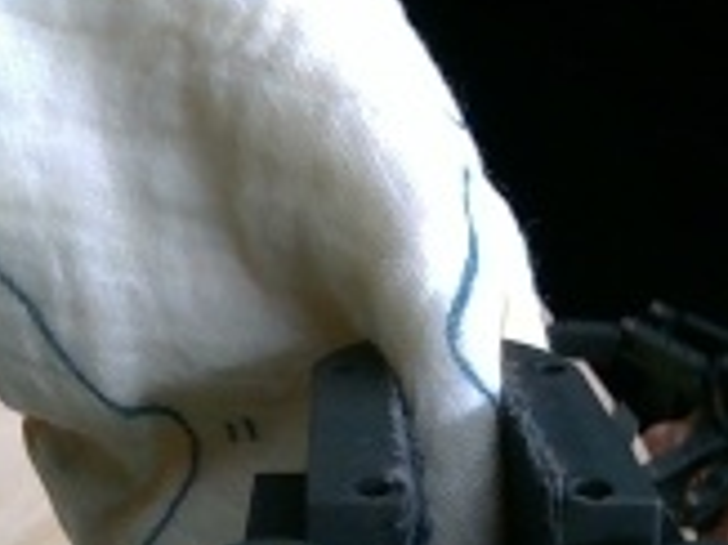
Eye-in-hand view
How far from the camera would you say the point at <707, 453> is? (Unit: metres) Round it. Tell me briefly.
About 0.46 meters from the camera.
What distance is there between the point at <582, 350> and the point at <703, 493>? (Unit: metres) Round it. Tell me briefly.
Roughly 0.10 meters.
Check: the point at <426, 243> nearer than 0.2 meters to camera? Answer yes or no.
Yes.
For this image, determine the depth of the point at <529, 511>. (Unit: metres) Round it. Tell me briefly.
The camera is 0.08 meters from the point at <529, 511>.
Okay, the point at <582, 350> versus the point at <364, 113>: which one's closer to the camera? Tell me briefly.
The point at <364, 113> is nearer.
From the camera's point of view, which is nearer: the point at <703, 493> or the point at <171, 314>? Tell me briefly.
It's the point at <171, 314>.
